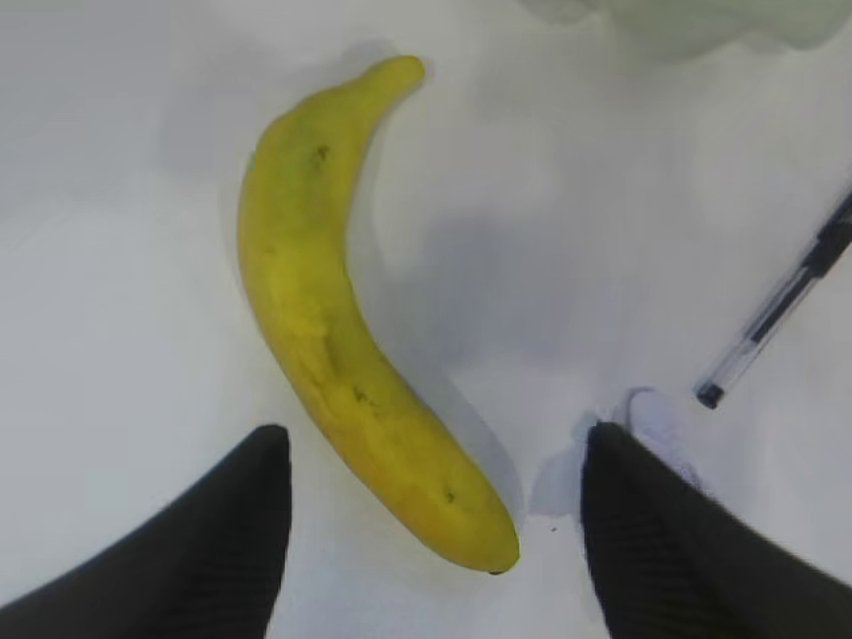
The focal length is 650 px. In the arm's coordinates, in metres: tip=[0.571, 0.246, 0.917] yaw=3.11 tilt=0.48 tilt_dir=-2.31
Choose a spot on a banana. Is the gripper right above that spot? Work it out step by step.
Banana: pixel (300, 180)
Going straight down, the gripper lands at: (341, 392)
Offset right in the picture ≈ -0.013 m
Offset up in the picture ≈ 0.068 m
Picture right, in the arm's axes = (cos(yaw), sin(yaw)) = (cos(3.11), sin(3.11)) = (-1.000, 0.032)
Picture up, in the arm's axes = (-sin(yaw), cos(yaw)) = (-0.032, -1.000)
Move = offset right × picture right + offset up × picture up = -0.013 × (-1.000, 0.032) + 0.068 × (-0.032, -1.000) = (0.011, -0.068) m
Goal = tip + move = (0.571, 0.246) + (0.011, -0.068) = (0.582, 0.178) m
Distance to move = √(0.011² + (-0.068)²) = 0.069 m
Lined up (within 0.02 m)? 0.069 ≥ 0.02, so no
